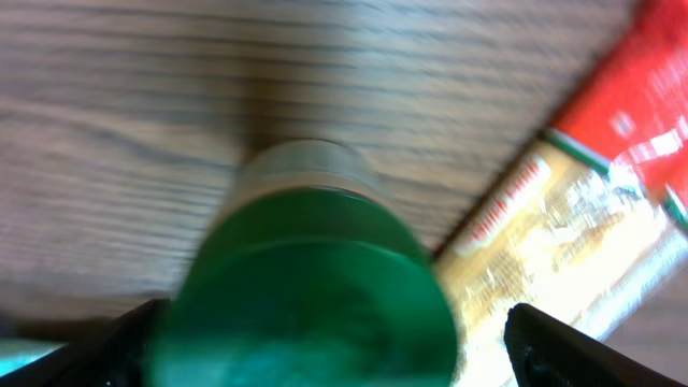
Aim at the green-lidded jar image vertical direction = up
